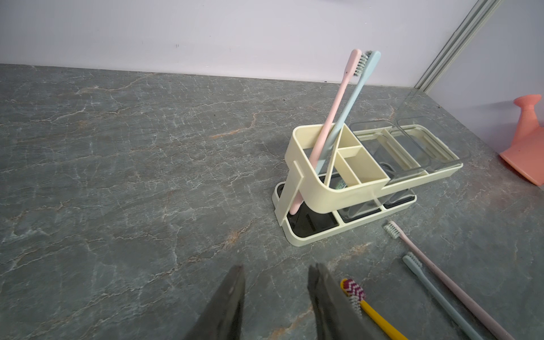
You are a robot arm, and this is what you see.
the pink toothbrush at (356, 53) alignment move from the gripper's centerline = 77 millimeters to the right / 96 millimeters up.
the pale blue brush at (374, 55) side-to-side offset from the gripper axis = 98 millimeters to the right.
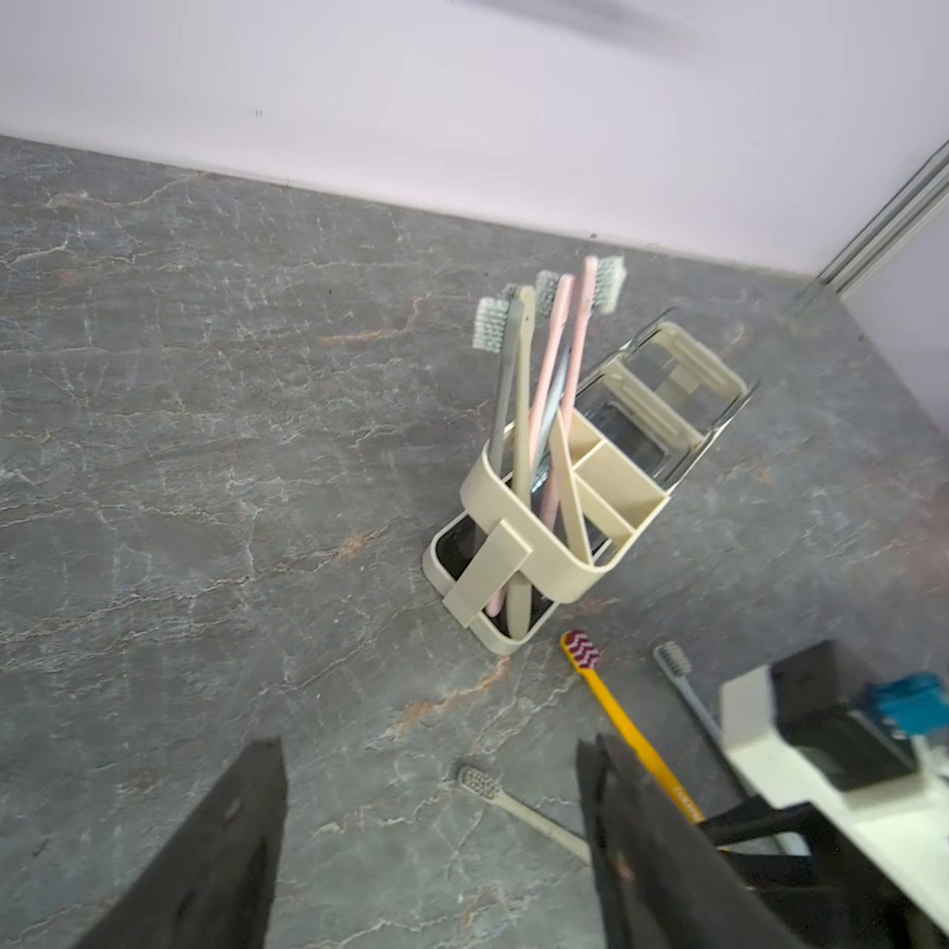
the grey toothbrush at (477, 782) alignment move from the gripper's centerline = 28 millimeters to the right / 173 millimeters down.
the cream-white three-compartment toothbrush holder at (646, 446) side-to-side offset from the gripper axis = 148 millimeters to the right.
